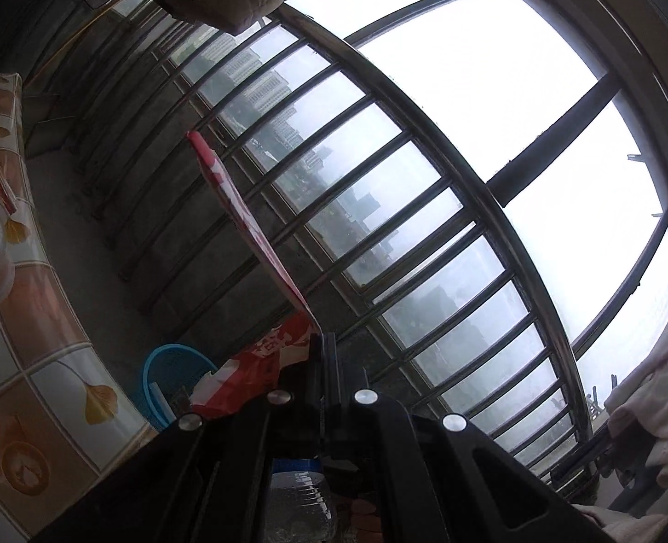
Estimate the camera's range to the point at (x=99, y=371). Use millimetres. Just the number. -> 175
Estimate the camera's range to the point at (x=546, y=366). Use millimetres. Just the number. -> 686
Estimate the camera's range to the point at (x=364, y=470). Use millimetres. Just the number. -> 254
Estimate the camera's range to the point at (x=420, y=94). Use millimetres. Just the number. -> 821
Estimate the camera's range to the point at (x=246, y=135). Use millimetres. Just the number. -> 707
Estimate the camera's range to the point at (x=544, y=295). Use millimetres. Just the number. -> 601
